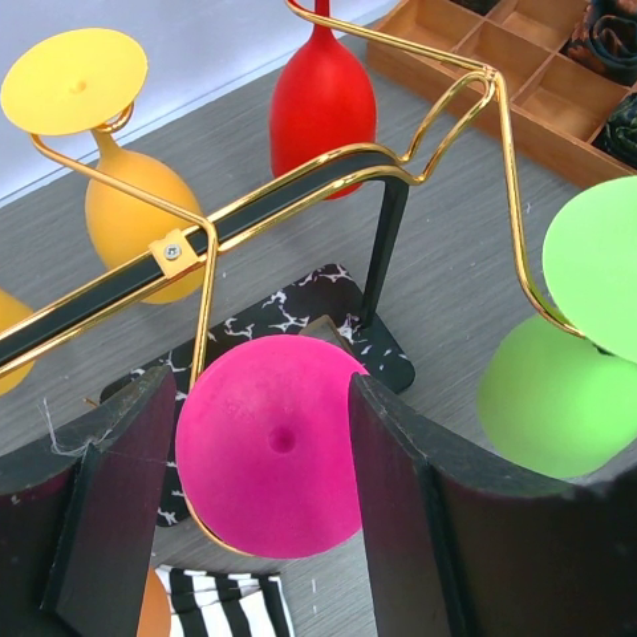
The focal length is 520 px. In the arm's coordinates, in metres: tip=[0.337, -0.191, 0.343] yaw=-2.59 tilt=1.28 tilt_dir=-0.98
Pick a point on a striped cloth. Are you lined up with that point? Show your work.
Striped cloth: at (215, 604)
Going straight down, the gripper lands at: (270, 408)
Error right in the picture ≈ -0.070 m
Error up in the picture ≈ -0.093 m
Picture right, in the arm's axes = (cos(yaw), sin(yaw)) = (cos(-2.59), sin(-2.59)) = (-0.852, -0.524)
Picture up, in the arm's axes = (-sin(yaw), cos(yaw)) = (0.524, -0.852)
Move = error right × picture right + error up × picture up = -0.070 × (-0.852, -0.524) + (-0.093) × (0.524, -0.852) = (0.011, 0.116) m
Target = tip + move = (0.337, -0.191) + (0.011, 0.116) = (0.348, -0.075) m
Length of the move = √(0.011² + 0.116²) = 0.117 m
Lined up (within 0.02 m)? 0.117 ≥ 0.02, so no
